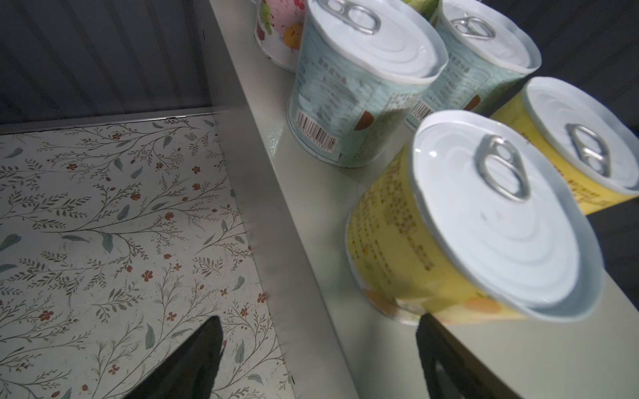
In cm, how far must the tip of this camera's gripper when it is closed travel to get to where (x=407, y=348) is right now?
4.8

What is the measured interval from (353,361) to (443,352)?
0.134ft

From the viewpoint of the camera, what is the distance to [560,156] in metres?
0.108

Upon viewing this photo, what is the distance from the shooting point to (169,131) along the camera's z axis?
512mm

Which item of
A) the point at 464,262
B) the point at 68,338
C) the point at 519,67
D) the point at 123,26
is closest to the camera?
the point at 464,262

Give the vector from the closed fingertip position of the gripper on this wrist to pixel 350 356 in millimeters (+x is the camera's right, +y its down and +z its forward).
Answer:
(15, 15, 6)

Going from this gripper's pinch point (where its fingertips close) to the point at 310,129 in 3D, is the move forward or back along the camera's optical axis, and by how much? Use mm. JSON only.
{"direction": "forward", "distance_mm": 37}

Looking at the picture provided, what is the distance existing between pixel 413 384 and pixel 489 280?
0.070 meters

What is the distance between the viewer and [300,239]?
0.386ft

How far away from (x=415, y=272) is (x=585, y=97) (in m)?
0.163

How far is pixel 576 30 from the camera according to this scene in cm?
46.8

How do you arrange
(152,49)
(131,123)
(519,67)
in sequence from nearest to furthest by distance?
(519,67) < (152,49) < (131,123)

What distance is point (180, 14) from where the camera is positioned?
415 mm

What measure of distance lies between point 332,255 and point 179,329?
38.3cm

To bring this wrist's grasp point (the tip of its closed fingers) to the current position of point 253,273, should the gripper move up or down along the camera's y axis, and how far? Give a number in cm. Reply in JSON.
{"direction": "down", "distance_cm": 8.1}

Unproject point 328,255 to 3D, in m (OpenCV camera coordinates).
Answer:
(0.004, 0.027, 0.117)

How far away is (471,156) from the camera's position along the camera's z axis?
85 mm

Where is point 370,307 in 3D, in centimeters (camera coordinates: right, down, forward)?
(2.5, 5.0, 11.2)

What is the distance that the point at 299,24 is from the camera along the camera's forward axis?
0.145m

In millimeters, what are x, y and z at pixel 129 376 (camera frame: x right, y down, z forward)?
(-279, 243, 328)

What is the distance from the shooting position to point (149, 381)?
6.2 centimetres

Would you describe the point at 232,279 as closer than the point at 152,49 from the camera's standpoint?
Yes

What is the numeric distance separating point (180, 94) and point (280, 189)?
1.880 feet

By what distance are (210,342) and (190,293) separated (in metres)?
0.372

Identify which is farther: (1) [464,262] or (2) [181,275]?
(2) [181,275]

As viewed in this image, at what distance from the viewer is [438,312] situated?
0.085m

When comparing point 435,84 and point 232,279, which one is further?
point 232,279
